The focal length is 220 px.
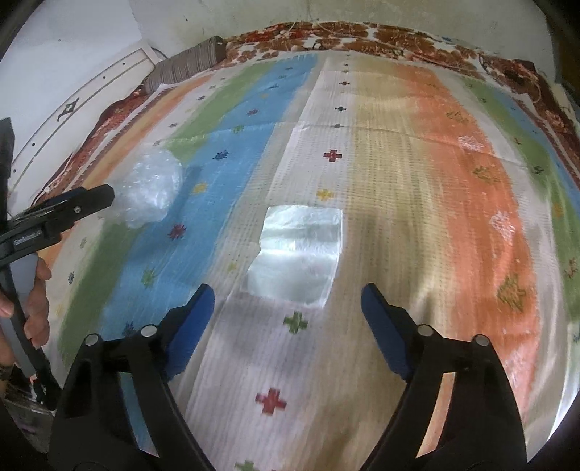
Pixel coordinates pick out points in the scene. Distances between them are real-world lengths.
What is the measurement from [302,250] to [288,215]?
1.28 inches

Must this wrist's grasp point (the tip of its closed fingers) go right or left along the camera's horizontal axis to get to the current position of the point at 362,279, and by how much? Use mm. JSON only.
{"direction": "right", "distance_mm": 53}

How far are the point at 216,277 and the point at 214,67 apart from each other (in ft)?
2.691

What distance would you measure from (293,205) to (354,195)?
57 mm

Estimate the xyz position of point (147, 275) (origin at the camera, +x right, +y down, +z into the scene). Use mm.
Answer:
(-138, 45, 185)

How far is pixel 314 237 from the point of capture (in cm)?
16.5

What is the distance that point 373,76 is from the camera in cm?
34.6

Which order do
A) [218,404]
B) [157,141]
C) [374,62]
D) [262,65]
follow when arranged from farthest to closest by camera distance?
[262,65] > [374,62] > [157,141] > [218,404]

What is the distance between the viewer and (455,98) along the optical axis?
281 millimetres

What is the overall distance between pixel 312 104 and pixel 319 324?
0.305 metres

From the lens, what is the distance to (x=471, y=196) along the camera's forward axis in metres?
0.167

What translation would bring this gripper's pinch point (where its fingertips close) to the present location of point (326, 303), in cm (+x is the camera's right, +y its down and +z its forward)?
(2.5, 1.4, 1.7)

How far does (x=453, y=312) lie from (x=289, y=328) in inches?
4.78

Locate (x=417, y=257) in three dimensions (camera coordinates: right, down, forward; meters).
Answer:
(0.100, 0.021, 0.150)

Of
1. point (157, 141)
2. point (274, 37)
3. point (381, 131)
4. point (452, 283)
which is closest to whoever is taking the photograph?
point (452, 283)

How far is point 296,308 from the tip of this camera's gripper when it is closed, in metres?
0.026

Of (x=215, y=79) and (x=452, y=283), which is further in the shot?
(x=215, y=79)

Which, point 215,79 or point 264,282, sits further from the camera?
point 215,79

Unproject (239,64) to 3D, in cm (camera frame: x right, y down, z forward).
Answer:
(-15.8, -54.8, 57.9)

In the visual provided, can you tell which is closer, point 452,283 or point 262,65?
point 452,283

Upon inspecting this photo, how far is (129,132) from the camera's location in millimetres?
465

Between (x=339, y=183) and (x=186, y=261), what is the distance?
0.524 feet

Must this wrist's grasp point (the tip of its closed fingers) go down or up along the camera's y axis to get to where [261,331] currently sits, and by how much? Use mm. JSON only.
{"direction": "down", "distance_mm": 34}

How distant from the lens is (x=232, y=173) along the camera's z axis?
0.804ft

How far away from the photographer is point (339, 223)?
16.8 centimetres

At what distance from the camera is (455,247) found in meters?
0.146

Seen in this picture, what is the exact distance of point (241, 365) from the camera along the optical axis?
0.128 metres
